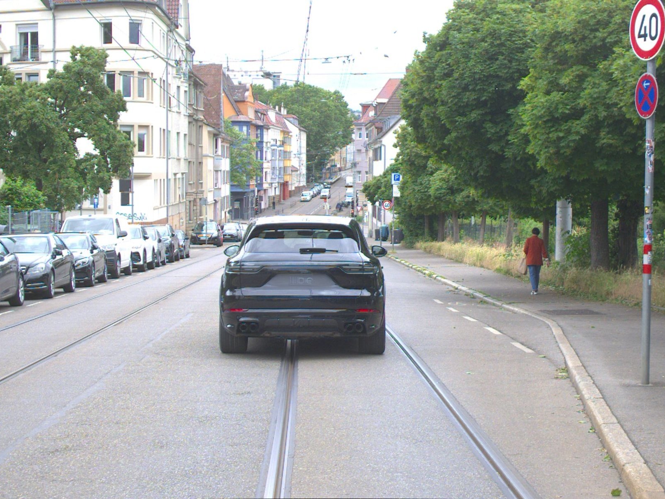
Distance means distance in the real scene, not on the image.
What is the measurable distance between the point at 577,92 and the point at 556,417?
13.4 m

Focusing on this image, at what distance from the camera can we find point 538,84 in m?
26.1

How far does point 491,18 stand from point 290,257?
16.1 meters

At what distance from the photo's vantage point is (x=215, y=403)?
12.7 metres

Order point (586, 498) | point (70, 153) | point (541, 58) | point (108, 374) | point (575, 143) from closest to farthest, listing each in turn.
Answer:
point (586, 498) → point (108, 374) → point (575, 143) → point (541, 58) → point (70, 153)

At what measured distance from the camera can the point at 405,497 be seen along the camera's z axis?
27.5ft

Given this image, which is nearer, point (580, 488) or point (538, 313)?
point (580, 488)

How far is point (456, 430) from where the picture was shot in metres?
11.1

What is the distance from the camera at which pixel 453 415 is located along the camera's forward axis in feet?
39.4

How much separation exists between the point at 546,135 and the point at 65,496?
59.5 ft

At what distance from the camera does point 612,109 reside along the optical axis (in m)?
23.3

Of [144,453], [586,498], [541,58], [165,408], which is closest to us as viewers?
[586,498]

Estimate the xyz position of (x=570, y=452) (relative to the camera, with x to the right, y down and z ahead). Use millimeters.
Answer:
(1707, 1442, 10211)

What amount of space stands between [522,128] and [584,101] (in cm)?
614

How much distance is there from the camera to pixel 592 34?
78.2ft

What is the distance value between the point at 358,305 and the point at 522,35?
14845 millimetres

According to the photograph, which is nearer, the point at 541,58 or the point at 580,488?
the point at 580,488

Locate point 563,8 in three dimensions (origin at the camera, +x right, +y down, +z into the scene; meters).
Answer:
(4.06, -4.19, 25.03)

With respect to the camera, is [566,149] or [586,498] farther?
[566,149]

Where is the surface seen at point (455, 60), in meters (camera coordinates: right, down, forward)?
(2.71, -4.13, 31.36)

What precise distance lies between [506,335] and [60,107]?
40973 mm

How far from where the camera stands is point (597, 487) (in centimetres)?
882

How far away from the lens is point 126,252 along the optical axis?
42.8m
